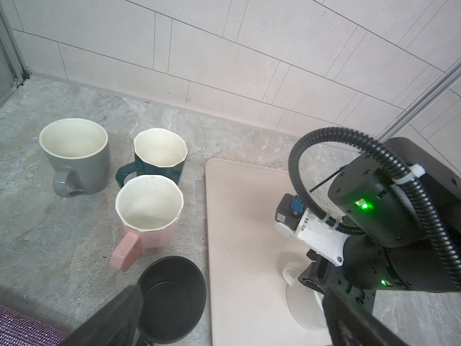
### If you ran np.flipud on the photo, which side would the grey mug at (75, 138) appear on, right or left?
left

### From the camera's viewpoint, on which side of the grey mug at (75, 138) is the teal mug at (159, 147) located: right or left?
right

